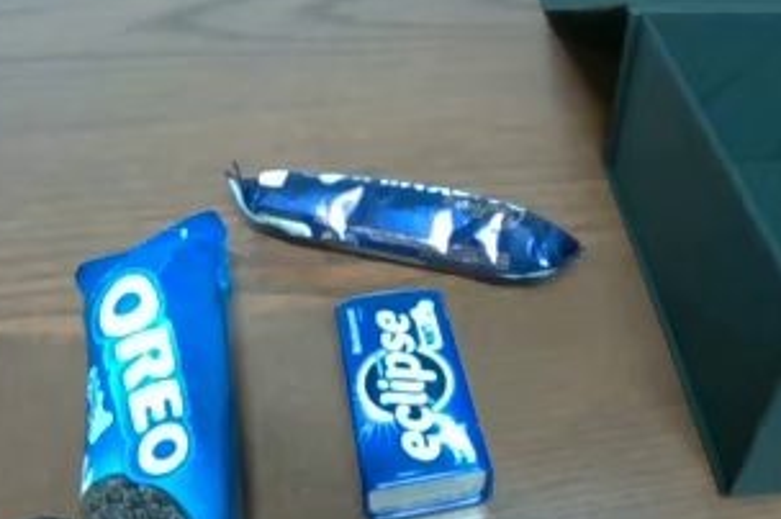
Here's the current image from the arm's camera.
Let me know the depth of the Eclipse pack. Give it in centimeters. Around 26.3 cm
How far from the camera would you say the Oreo pack is, in centimeters? Around 22.3 cm
Does the photo show a blue wrapped bar? Answer yes or no. Yes
